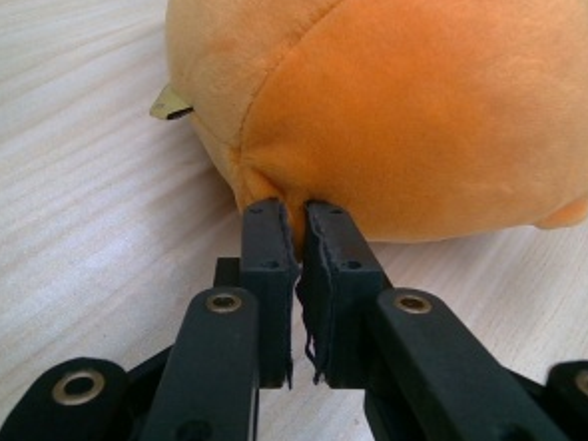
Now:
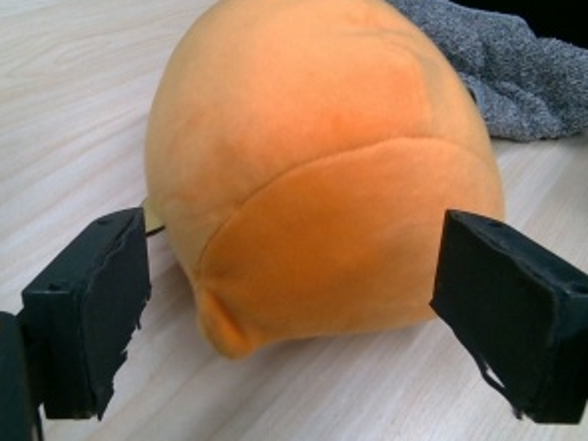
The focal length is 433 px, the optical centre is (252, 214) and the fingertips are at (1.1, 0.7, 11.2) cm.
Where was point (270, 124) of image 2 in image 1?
out of view
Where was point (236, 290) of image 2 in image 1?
[289, 157]
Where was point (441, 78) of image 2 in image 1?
out of view
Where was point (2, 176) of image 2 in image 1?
out of view
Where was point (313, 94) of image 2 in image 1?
out of view
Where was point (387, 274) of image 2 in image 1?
[483, 136]
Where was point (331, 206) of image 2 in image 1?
[420, 30]
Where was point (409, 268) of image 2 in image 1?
[510, 131]
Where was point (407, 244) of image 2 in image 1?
[512, 93]
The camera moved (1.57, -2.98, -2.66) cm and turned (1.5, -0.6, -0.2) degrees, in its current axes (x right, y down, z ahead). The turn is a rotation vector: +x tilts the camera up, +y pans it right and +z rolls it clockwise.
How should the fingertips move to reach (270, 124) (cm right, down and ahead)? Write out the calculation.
In image 1: out of view, so can't triangulate
Depth by eye ~ 11.4 cm
Right of the camera = (x - centre x) * depth / focal length = (270 - 252) * 11.4 / 433 = 0.5 cm
Down from the camera = (y - centre y) * depth / focal length = (124 - 214) * 11.4 / 433 = -2.4 cm
Offset = (right, down, depth) - fingertips = (0.5, -2.4, 11.4) - (1.1, 0.7, 11.2) = (-0.6, -3.1, 0.2) cm
Between the fingers? no
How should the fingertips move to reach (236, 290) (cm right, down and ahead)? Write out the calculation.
In image 1: (289, 157)
Lens distortion: small
Corrected for the turn = (289, 157) rotated by (-1.5, 0.6, 0.2) degrees = (294, 169)
Disparity in y = 169 - 290 = -121 px
Pixels from centre = 169 - 214 = -45 px
Depth = (focal length * move down - pixels from centre * move ahead) / disparity = (433 * (-2.98) - (-45) * (-2.66)) / (-121) = (-1290.34 - 119.7) / (-121) = -1410.04 / (-121) = 11.7 cm
Right of the camera = (x - centre x) * depth / focal length = (236 - 252) * 11.7 / 433 = -0.4 cm
Down from the camera = (y - centre y) * depth / focal length = (290 - 214) * 11.7 / 433 = 2.1 cm
Offset = (right, down, depth) - fingertips = (-0.4, 2.1, 11.7) - (1.1, 0.7, 11.2) = (-1.5, 1.4, 0.5) cm
Between the fingers? maybe
